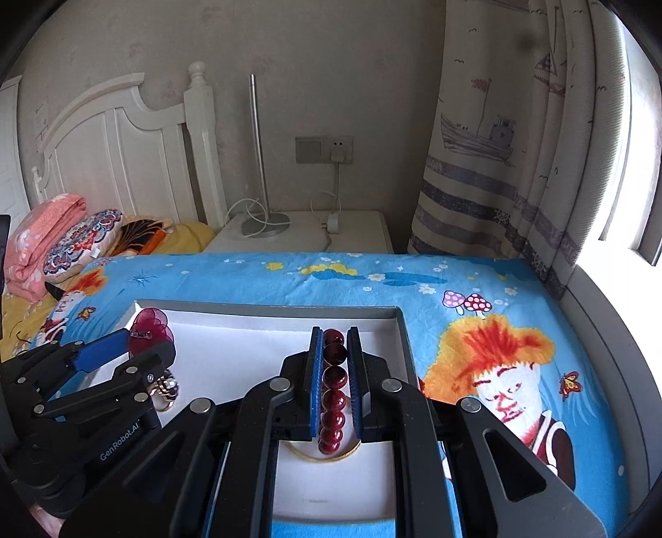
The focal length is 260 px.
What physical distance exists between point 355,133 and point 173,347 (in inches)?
29.15

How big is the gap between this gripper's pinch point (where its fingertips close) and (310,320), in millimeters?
104

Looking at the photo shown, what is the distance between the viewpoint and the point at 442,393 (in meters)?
0.18

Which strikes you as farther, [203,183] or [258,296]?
[203,183]

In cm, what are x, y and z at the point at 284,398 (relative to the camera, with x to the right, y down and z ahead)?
(-1.4, 3.7, 6.9)

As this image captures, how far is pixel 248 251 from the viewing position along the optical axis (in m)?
0.65

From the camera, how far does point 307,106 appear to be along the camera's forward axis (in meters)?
0.64

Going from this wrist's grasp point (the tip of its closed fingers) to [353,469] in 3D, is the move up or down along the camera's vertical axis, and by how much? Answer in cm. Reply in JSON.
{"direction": "down", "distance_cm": 9.6}

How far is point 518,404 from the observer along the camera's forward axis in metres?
0.16

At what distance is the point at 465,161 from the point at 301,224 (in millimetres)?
491

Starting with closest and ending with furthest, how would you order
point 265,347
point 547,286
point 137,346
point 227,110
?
point 137,346, point 265,347, point 547,286, point 227,110

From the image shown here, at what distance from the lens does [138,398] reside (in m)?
0.08

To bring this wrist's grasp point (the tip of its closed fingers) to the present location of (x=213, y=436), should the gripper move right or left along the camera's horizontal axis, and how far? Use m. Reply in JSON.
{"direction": "left", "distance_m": 0.034}

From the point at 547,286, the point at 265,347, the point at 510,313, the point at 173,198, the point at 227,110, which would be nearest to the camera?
the point at 265,347

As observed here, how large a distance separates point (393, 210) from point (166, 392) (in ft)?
2.65

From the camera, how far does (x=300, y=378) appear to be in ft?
0.27

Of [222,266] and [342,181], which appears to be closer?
[222,266]

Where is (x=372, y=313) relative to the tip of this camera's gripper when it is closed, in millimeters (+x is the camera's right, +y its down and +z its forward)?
(34, -1, 95)

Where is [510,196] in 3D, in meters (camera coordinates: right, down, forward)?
(0.358, -0.155, 0.404)

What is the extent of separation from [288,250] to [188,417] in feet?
1.97

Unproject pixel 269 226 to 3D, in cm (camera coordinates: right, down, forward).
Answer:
(-18.6, -13.7, 72.6)

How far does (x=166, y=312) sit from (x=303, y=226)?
0.54 meters

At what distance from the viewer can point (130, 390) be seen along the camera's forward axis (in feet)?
0.28

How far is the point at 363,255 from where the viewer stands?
0.34 meters

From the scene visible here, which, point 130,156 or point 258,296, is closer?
point 258,296

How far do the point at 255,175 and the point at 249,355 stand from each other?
0.71 metres

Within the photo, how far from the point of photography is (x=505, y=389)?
0.568 feet
